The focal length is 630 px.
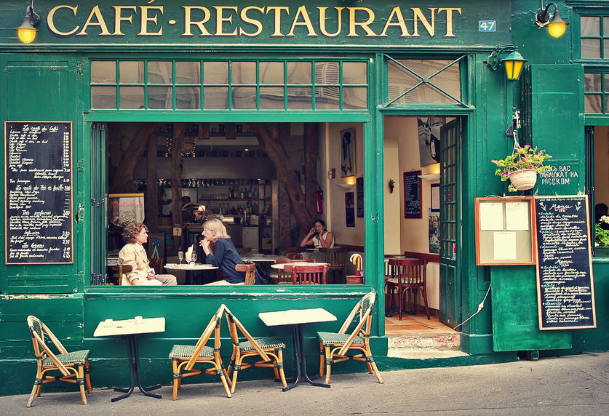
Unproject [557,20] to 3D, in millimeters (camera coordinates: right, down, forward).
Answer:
(2684, -1994, 6660)

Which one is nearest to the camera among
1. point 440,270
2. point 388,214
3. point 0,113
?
point 0,113

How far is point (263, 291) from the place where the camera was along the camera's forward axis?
22.2 feet

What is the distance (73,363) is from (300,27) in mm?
4177

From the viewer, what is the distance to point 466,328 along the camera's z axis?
7137 mm

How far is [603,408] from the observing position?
5430mm

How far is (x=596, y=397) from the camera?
5734 millimetres

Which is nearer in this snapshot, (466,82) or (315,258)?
(466,82)

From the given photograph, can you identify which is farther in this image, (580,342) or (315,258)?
(315,258)

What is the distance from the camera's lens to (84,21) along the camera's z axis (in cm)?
674

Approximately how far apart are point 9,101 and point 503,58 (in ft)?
17.6

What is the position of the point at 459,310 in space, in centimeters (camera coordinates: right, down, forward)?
(180, 120, 731)

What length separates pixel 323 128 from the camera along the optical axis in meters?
13.1

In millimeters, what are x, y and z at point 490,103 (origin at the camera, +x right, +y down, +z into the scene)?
(2095, -1174, 7066)

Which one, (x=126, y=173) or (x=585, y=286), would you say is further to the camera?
(x=126, y=173)

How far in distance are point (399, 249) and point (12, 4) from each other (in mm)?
6761

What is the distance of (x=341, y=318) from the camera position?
6805 mm

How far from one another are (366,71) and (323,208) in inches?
246

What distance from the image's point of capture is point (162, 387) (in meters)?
6.57

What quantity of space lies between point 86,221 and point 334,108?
2961mm

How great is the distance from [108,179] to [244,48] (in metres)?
6.69

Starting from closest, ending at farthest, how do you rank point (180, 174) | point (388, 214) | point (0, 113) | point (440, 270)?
point (0, 113) < point (440, 270) < point (388, 214) < point (180, 174)

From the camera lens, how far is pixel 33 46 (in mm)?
6645
